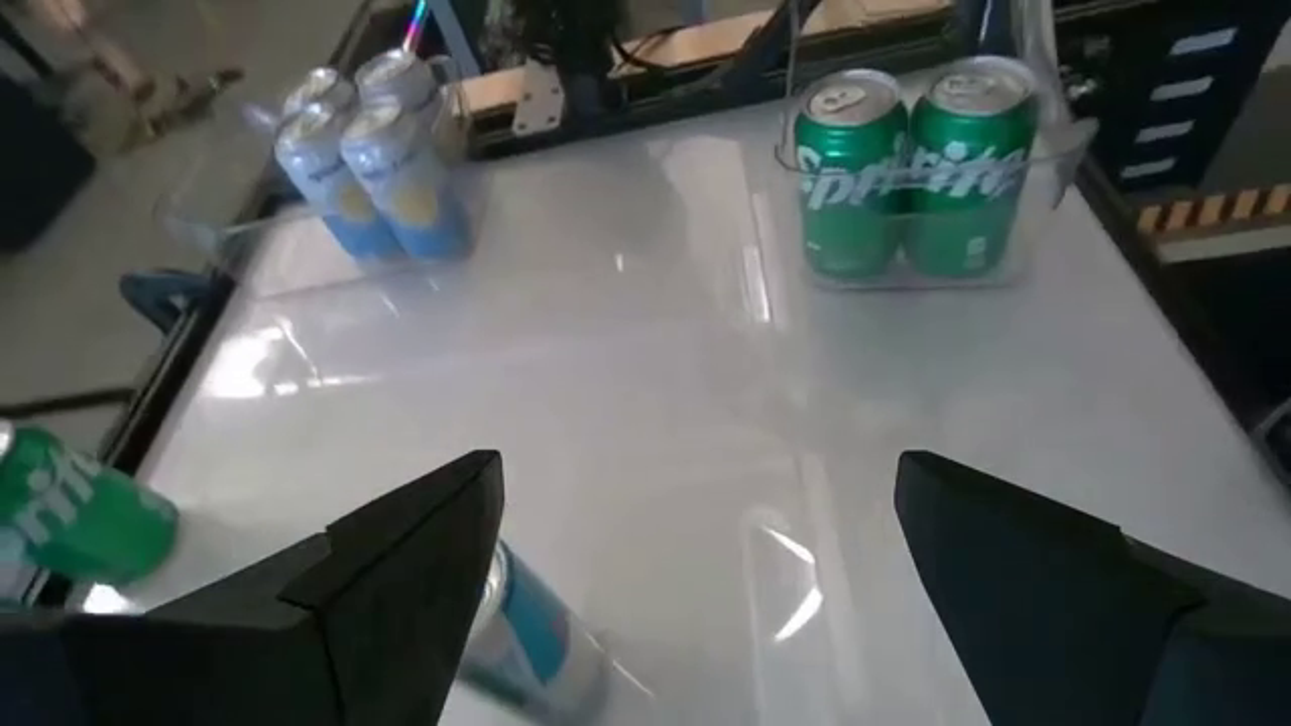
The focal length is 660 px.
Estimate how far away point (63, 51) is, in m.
3.71
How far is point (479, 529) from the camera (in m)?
0.10
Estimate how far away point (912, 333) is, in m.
0.42
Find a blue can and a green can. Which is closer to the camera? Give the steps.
Blue can: pixel (539, 630), depth ≈ 25.4 cm
Green can: pixel (71, 529), depth ≈ 38.3 cm
Depths: 25.4 < 38.3
Closer: blue can
